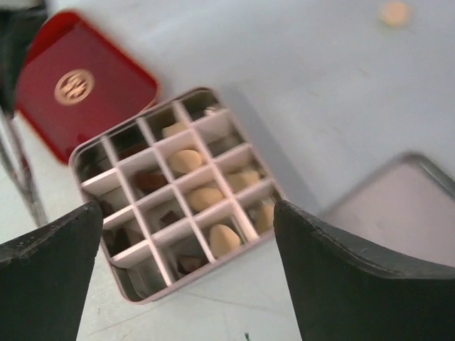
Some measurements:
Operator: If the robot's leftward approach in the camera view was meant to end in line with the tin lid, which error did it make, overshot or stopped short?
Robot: stopped short
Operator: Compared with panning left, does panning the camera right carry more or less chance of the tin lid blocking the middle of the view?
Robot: less
